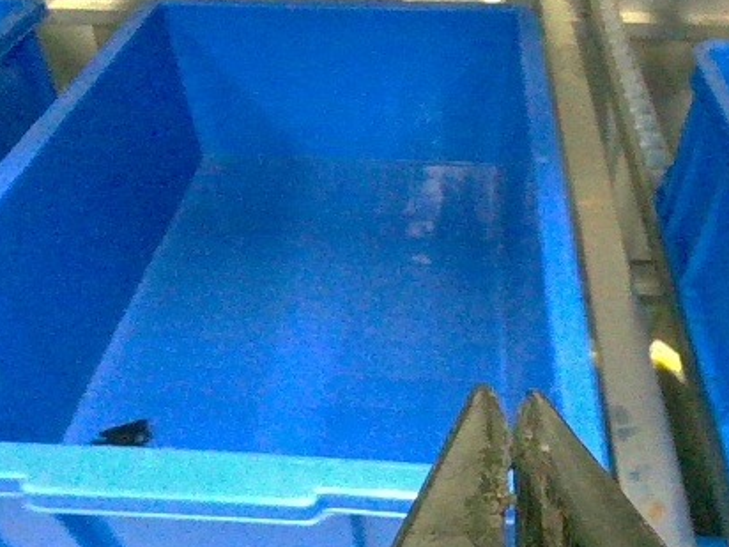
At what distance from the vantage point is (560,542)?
0.073m

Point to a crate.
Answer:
(193, 471)

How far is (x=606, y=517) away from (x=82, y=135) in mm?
535

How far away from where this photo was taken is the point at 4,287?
44.1 centimetres

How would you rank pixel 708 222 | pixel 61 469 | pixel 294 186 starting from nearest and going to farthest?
pixel 61 469
pixel 708 222
pixel 294 186

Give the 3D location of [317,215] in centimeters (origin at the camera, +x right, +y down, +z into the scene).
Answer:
(-4.4, -5.7, 69.9)

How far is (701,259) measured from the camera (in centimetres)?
52.7

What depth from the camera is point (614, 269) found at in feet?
1.809

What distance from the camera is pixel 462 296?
60.5cm

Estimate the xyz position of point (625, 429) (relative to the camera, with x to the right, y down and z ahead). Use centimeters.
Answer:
(16.5, 9.9, 43.4)

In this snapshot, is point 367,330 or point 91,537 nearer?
point 91,537

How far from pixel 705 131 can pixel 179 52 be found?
1.628 ft

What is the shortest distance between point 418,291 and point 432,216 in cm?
10.5

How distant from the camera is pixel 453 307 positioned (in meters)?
0.596

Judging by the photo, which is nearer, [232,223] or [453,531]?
[453,531]

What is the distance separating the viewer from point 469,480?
0.078 metres

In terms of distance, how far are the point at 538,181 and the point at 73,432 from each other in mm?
364

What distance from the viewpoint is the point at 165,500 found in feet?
0.964
